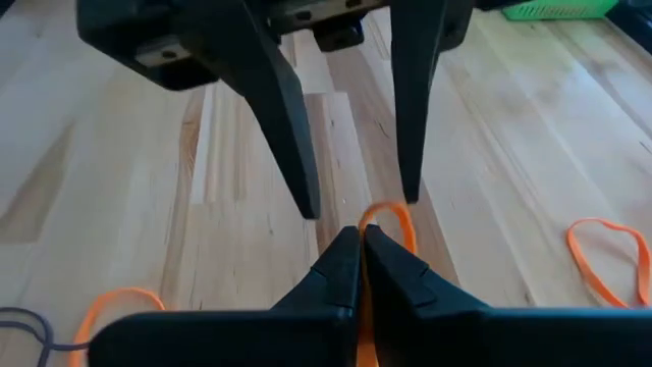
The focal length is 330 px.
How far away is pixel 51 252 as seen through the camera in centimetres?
20.9

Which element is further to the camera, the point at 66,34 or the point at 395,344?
the point at 66,34

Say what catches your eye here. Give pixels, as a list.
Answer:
- small orange rubber band [385, 220]

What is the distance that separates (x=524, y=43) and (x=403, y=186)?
0.375m

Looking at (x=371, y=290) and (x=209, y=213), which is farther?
(x=209, y=213)

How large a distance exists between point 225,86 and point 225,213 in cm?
14.0

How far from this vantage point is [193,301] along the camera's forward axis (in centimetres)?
19.7

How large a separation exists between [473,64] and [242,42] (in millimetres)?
311

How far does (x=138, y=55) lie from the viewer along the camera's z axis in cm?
13.4

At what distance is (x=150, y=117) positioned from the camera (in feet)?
0.931

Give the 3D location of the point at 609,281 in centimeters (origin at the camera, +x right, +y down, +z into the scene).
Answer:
(18.3, 6.5, 21.6)

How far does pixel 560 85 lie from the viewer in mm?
338

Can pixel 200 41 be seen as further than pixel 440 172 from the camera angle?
No

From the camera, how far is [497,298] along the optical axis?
8.13 inches

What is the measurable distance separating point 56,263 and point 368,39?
34.3 centimetres

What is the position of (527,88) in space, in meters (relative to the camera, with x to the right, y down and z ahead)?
(0.197, -0.096, 0.332)

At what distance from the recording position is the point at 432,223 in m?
0.236

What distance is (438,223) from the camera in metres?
0.236
